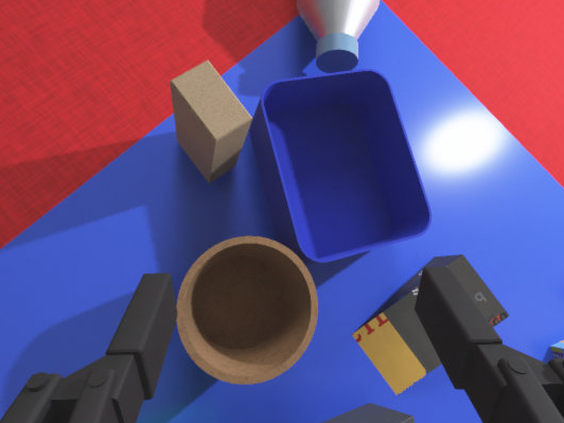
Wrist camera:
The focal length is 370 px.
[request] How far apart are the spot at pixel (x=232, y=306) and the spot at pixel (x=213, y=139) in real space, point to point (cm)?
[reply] 11.3 cm
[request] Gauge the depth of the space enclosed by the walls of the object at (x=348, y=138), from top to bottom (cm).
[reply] 4.8 cm
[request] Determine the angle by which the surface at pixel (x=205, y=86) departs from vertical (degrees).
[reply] 90 deg
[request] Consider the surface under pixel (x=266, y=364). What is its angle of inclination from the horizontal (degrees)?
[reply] 85 deg
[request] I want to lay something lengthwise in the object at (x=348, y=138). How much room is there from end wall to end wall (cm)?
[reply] 11.2 cm
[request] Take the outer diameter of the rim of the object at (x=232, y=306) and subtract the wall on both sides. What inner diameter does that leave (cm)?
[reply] 6.6 cm
